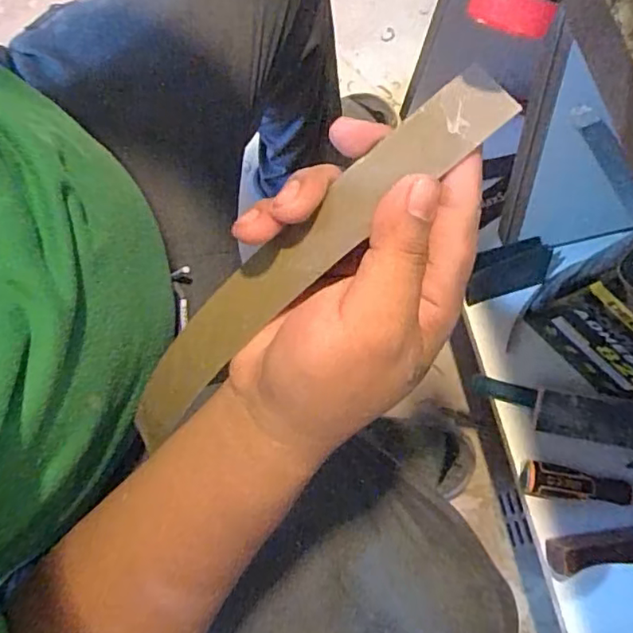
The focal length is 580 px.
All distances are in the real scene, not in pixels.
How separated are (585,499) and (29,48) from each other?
777 mm

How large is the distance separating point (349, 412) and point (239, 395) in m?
0.053

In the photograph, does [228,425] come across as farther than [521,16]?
Yes

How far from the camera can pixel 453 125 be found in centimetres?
22.1

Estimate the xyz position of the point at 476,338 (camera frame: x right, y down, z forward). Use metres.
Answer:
(0.215, 0.027, 0.787)

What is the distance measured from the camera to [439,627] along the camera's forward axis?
0.402m

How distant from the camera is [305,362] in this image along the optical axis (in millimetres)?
217

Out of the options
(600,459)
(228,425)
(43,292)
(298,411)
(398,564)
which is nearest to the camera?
(298,411)

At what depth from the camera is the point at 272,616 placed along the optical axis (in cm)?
40.0

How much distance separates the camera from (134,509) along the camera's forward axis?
28.4cm

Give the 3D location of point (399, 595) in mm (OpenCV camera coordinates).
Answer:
(55, 182, 407)

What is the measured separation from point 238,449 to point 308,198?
0.108m

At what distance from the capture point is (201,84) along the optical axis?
0.468 meters

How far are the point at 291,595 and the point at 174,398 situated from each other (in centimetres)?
19.1

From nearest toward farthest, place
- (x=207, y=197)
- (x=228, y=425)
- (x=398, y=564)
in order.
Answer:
(x=228, y=425)
(x=398, y=564)
(x=207, y=197)

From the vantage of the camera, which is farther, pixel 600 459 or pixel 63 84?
pixel 600 459

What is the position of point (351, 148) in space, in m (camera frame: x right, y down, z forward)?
(0.015, -0.070, 0.234)

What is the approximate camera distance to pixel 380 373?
0.214m

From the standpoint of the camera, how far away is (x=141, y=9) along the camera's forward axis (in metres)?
0.468

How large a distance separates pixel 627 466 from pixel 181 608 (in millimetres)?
655

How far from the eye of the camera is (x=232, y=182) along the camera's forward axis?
18.23 inches

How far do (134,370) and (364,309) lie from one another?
20.5 centimetres

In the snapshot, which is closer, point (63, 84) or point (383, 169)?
point (383, 169)
